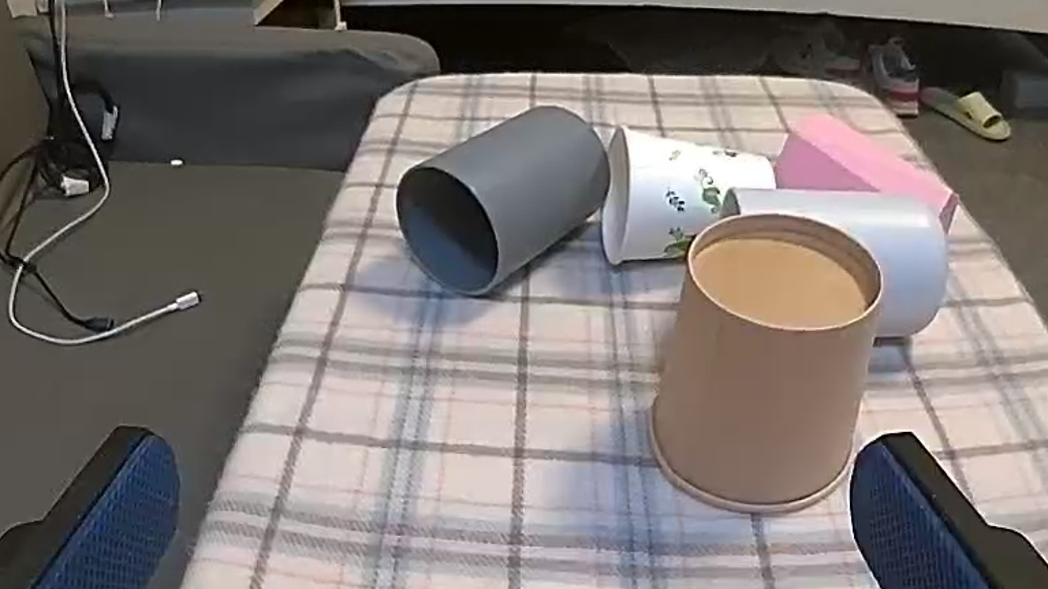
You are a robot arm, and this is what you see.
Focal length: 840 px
Imagine arms parked at each side of the frame. Which arm, left or right, would need to stretch more to reach the brown paper cup seen at (765, 360)?
=> left
Suppose the white patterned cup seen at (667, 186) is rotated so it points at the dark grey cup seen at (508, 193). Does it then point right or left in the camera's view?
=> left
If the white patterned cup seen at (667, 186) is struck on the side facing toward the dark grey cup seen at (508, 193), which way does it get knocked from the camera's view, left or right?
=> right
With +z pointing forward from the camera, does the dark grey cup seen at (508, 193) have the greater z coordinate compared with the brown paper cup seen at (765, 360)?
=> yes
